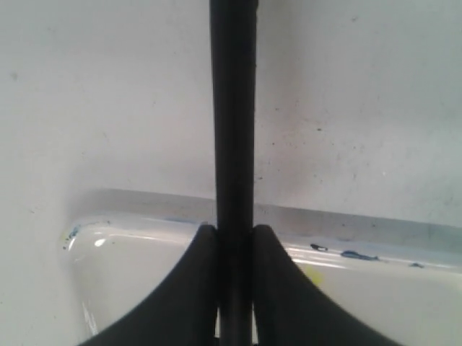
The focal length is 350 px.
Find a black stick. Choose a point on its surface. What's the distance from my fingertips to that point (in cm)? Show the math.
Where the fingertips would meet: at (234, 251), depth ≈ 12.0 cm
Black stick: at (233, 17), depth ≈ 9.1 cm
Forward = object depth − fingertip depth = 9.1 − 12.0 = -2.9 cm
Right of the fingertips ≈ -0.1 cm
Down from the fingertips ≈ -6.7 cm
Total distance = √(forward² + right² + down²) = √((-2.9)² + (-0.1)² + (-6.7)²) = 7.3 cm
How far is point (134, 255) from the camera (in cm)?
16.9
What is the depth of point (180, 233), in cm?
15.6
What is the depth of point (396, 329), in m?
0.15
